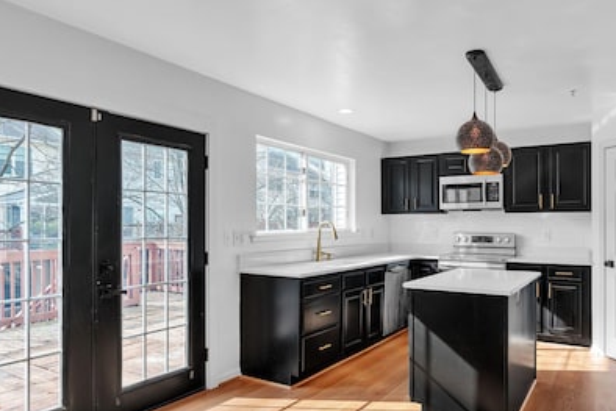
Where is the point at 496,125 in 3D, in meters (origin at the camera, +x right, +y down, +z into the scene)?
(2.15, -0.91, 5.60)

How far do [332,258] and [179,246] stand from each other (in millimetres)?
2227

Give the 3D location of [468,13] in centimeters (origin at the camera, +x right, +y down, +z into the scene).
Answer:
(86, -102, 262)

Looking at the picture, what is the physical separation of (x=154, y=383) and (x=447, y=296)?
2.07 metres

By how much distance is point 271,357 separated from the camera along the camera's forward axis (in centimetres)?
409

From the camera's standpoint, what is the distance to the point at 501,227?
20.2 feet

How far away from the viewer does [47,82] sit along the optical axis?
9.45ft

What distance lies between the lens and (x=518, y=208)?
18.8 feet

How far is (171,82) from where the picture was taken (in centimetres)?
363

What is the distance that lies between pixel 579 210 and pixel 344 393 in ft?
11.1

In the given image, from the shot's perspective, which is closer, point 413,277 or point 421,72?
point 421,72

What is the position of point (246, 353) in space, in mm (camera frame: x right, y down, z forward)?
(-505, 1237, 4220)

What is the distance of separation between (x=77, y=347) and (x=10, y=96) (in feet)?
4.79

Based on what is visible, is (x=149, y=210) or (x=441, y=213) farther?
(x=441, y=213)

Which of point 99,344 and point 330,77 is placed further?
point 330,77

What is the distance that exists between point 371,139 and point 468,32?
3690mm

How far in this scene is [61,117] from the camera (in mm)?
2967

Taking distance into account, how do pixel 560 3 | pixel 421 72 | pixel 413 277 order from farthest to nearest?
1. pixel 413 277
2. pixel 421 72
3. pixel 560 3

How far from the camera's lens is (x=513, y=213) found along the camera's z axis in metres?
5.99

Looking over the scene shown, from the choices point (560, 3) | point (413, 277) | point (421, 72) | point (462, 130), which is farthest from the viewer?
point (413, 277)

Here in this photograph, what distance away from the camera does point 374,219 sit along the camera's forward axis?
667cm

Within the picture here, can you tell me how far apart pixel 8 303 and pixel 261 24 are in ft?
6.64

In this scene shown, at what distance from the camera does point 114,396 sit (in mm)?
3259
